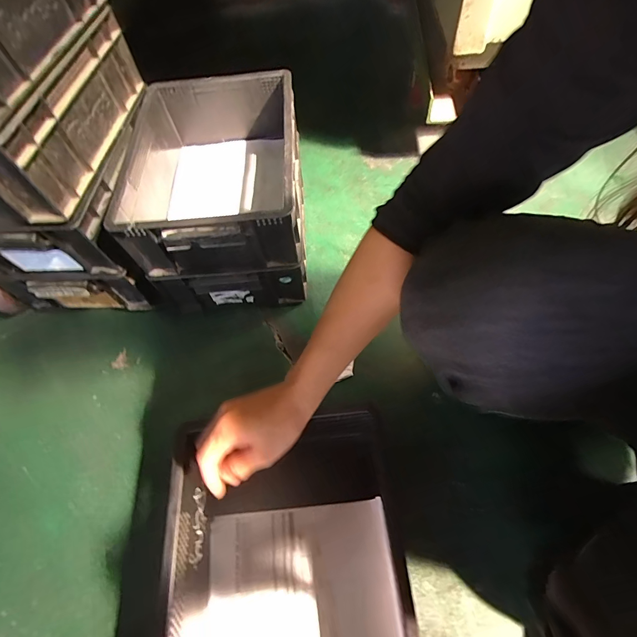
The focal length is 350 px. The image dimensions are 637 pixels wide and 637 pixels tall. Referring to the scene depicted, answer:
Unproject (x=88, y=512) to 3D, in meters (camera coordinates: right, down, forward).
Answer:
(-0.332, 0.281, 0.506)

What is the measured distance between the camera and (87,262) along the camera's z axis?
1.765 feet

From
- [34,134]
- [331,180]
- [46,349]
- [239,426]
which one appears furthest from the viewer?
[331,180]

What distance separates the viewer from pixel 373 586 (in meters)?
0.42

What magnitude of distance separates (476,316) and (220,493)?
29.0cm

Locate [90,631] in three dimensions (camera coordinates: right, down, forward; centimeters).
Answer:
(-28.5, 39.1, 43.9)

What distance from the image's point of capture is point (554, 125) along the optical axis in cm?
19.7

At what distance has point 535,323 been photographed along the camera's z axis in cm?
17.7

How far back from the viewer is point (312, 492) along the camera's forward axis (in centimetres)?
48.8

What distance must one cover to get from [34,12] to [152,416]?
0.51 meters

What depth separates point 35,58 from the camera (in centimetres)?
39.9

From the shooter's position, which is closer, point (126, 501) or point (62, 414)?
point (126, 501)

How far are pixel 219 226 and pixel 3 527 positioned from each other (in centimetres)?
55.3

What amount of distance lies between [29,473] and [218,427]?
1.484 ft

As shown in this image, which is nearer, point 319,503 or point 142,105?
point 319,503

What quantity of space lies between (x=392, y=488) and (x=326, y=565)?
0.13 metres

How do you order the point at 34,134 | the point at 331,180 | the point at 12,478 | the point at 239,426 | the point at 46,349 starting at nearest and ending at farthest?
the point at 239,426
the point at 34,134
the point at 12,478
the point at 46,349
the point at 331,180

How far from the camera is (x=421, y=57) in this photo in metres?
0.86

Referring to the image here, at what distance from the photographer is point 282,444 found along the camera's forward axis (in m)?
0.32

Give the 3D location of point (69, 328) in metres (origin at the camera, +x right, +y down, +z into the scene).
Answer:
(-0.455, 0.018, 0.642)

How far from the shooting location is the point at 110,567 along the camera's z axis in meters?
0.47

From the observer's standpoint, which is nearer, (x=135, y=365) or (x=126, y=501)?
(x=126, y=501)

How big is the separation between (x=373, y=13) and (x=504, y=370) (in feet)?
4.59
